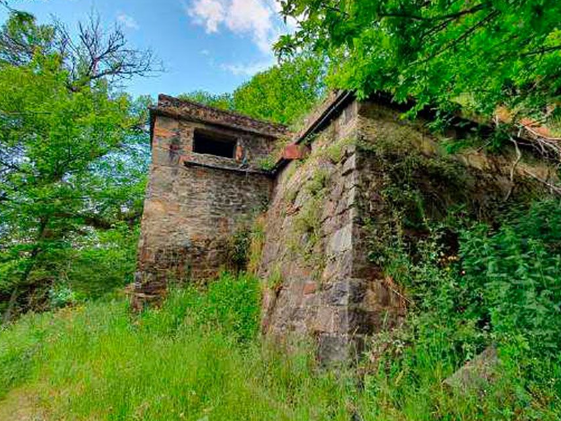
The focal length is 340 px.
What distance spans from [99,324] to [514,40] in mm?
6886

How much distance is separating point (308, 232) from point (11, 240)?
9096 mm

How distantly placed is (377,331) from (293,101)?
47.9 feet

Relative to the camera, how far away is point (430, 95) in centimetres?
332

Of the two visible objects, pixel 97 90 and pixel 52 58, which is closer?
pixel 52 58

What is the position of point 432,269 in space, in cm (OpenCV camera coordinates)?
(151, 58, 317)

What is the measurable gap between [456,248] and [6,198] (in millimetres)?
11079

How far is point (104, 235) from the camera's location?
9968 mm

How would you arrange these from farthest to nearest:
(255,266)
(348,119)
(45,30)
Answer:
(45,30)
(255,266)
(348,119)

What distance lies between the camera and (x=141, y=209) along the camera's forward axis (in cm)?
1327

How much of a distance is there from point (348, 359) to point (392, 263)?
3.47 ft

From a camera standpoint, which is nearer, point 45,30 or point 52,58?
point 52,58

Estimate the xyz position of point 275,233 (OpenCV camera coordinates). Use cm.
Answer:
(-6, 42, 643)

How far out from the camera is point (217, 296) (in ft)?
20.7

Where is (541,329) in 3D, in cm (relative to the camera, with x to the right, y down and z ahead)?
(168, 76, 197)

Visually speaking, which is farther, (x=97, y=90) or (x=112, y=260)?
(x=97, y=90)

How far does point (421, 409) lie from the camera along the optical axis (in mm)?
2098

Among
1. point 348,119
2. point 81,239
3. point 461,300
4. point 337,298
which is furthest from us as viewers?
point 81,239

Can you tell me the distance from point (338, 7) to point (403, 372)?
2683 mm

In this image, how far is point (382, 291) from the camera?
3.36 m

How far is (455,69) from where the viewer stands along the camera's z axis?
2655mm

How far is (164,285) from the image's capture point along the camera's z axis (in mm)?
7274

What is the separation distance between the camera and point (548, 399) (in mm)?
1678
